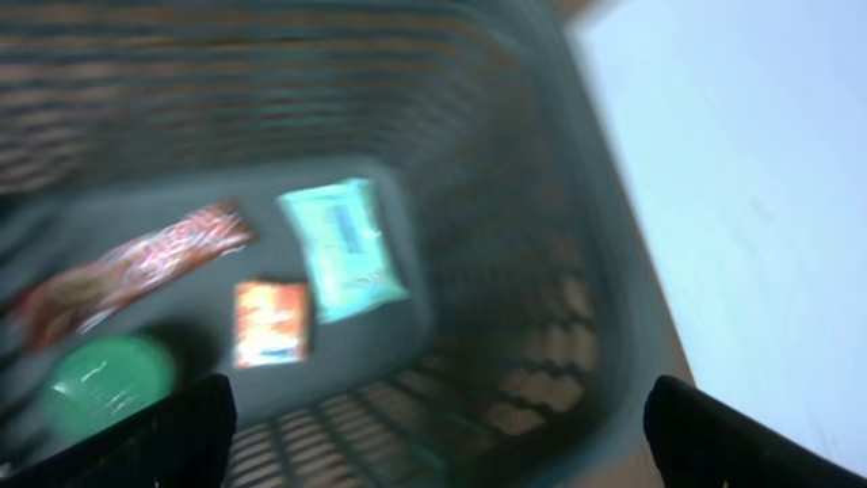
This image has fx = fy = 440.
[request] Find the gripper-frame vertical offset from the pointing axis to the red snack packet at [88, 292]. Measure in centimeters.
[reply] down 11.0
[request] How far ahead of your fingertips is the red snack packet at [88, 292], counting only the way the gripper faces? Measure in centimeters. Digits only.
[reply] 21.5
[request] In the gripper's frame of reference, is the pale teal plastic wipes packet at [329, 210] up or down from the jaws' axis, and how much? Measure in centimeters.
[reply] down 9.1
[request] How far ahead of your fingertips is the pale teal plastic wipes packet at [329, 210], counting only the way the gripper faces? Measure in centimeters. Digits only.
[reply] 33.6
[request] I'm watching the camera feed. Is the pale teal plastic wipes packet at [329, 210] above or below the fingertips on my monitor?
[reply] above
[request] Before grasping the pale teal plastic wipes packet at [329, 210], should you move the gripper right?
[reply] no
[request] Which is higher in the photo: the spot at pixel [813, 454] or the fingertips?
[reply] the fingertips
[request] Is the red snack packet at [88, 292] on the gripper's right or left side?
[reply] left
